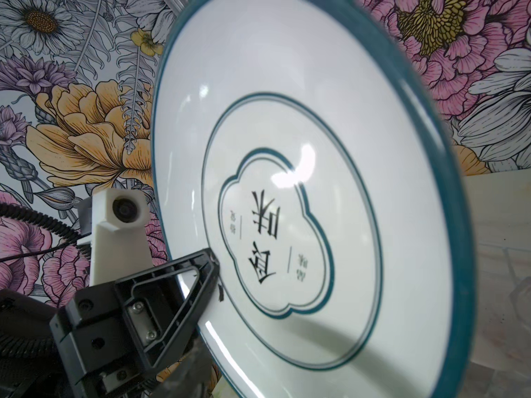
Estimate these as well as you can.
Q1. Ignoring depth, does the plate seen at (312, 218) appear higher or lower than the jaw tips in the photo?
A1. Higher.

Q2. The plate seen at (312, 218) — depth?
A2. 0.089 metres.

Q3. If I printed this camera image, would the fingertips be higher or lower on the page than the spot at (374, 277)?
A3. Lower.

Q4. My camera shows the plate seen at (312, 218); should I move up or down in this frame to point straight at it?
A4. Up.

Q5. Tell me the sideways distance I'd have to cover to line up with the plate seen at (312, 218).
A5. Right 0.007 metres.

